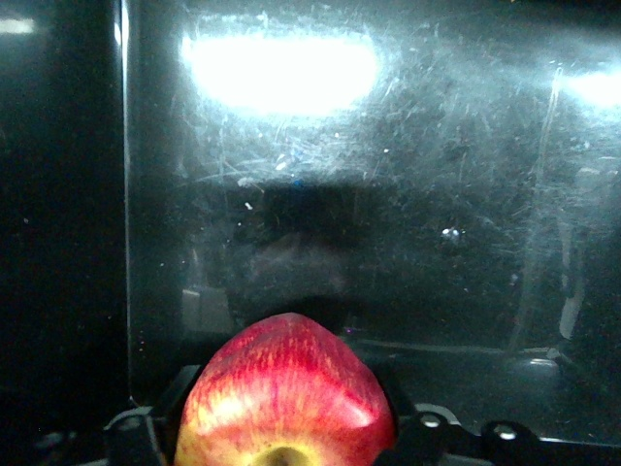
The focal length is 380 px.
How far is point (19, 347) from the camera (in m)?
0.119
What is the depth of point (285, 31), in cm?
15.2
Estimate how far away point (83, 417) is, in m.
0.157
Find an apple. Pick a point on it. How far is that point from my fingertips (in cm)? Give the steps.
Where the fingertips would meet: pixel (289, 379), depth: about 16.4 cm
Apple: pixel (285, 374), depth: about 12.0 cm
Ahead = object depth - fingertip depth = 12.0 - 16.4 = -4.4 cm
Right of the fingertips: about 0.1 cm
Down from the fingertips: about -1.9 cm
Straight-line distance = sqrt(ahead^2 + right^2 + down^2) = sqrt((-4.4)^2 + 0.1^2 + (-1.9)^2) = 4.8 cm
